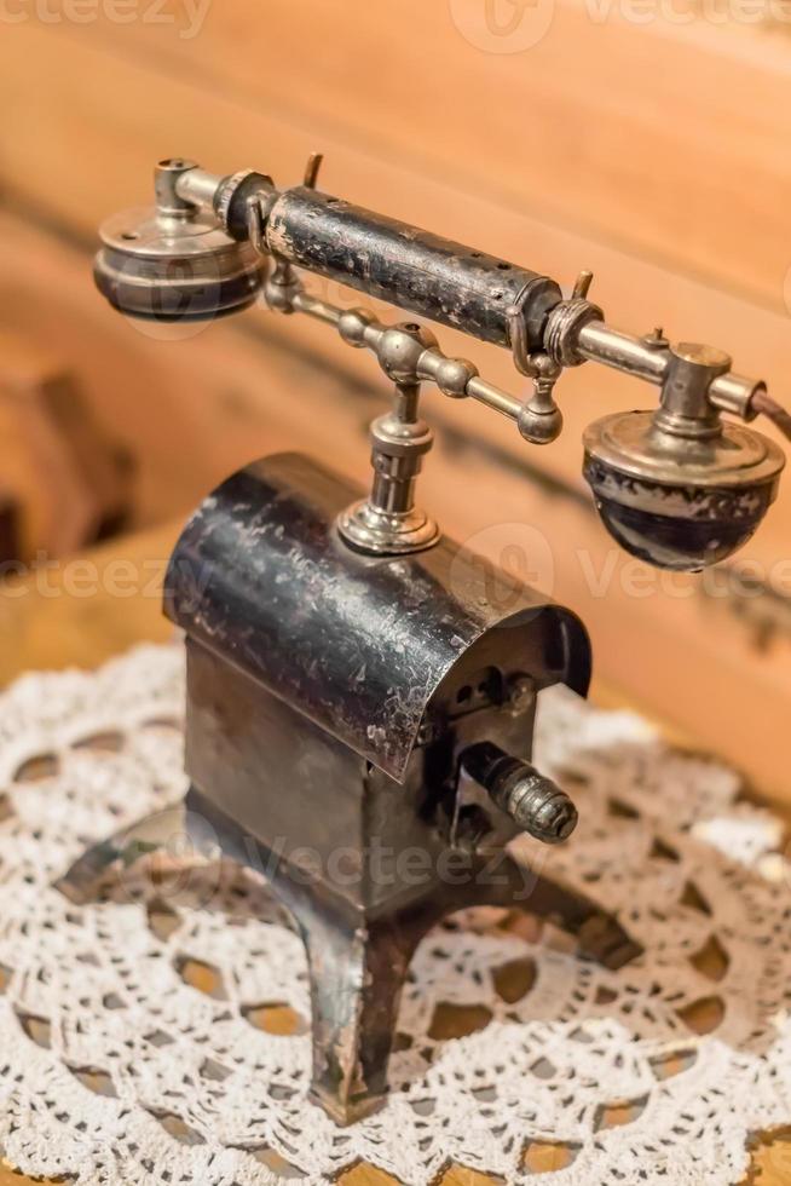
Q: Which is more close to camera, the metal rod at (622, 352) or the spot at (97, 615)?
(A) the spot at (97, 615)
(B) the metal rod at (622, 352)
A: (B) the metal rod at (622, 352)
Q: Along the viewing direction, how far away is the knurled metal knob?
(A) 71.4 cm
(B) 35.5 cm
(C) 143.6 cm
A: (A) 71.4 cm
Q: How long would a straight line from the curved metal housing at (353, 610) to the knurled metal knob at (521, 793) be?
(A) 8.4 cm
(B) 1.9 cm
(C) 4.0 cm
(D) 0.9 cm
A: (A) 8.4 cm
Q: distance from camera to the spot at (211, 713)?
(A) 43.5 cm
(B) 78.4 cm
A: (B) 78.4 cm
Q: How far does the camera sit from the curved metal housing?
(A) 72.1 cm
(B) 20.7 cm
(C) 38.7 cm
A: (A) 72.1 cm
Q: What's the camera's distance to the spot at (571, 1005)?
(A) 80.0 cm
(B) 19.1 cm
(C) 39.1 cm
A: (A) 80.0 cm
